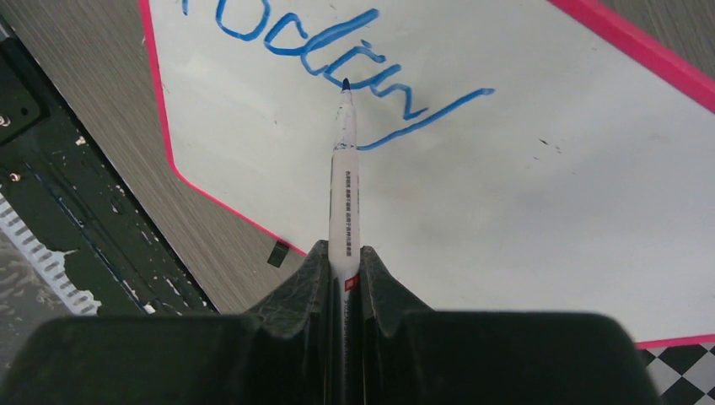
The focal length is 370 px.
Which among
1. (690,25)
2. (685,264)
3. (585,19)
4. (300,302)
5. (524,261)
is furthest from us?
(690,25)

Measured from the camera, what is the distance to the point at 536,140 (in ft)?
0.497

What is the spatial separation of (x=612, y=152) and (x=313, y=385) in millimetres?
141

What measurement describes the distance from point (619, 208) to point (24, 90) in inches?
17.82

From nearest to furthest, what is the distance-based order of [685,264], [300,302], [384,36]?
[300,302]
[384,36]
[685,264]

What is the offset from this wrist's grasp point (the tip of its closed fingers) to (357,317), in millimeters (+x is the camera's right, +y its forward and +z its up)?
(4, -44, -14)

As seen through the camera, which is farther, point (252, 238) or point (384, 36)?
point (252, 238)

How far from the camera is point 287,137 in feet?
0.716

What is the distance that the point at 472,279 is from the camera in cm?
25.2

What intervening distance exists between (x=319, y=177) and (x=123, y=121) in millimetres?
225

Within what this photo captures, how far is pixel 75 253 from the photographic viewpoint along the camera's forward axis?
1.188 feet

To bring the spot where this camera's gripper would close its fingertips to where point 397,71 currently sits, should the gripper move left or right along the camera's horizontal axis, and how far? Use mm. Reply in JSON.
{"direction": "right", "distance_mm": 22}

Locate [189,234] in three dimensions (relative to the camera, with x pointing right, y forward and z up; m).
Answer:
(-0.162, 0.361, -0.027)

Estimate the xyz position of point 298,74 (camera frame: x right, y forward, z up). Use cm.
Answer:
(-2.6, 17.8, 6.5)

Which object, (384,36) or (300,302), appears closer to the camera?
(300,302)

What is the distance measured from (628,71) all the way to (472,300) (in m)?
0.194

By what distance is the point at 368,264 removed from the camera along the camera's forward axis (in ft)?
0.382

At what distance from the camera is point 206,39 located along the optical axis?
0.605 feet

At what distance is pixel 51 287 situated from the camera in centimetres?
37.1

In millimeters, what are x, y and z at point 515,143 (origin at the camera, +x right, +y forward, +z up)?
(70, 157, 27)

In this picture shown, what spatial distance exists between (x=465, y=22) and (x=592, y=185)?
8.9cm

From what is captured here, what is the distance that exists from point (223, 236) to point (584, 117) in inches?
12.53

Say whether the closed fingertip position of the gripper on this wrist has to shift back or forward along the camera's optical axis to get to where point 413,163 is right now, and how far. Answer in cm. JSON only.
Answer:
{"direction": "forward", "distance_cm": 4.2}

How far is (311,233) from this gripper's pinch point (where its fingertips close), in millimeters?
153

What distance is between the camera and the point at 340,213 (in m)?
0.120

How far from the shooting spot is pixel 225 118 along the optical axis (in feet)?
0.750
